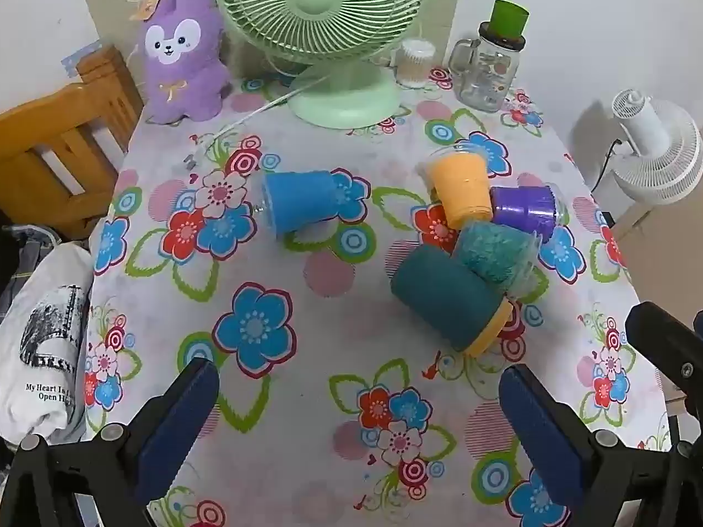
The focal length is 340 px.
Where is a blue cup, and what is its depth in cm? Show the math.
Location: (296, 199)
Edges: (264, 206), (336, 196)
Apparent size = sqrt((336 - 264)^2 + (206 - 196)^2) = 73 px
Actual size: about 7.3 cm
Distance = focal length * actual size / apparent size = 340 * 7.3 / 73 = 34.0 cm
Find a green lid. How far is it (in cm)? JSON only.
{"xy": [507, 17], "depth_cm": 34.0}
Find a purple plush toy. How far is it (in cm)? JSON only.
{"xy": [186, 77], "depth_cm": 38.0}
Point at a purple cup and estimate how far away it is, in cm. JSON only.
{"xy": [529, 209], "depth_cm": 33.0}
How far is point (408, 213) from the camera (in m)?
0.388
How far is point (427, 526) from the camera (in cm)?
24.0
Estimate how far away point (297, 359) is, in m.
0.310
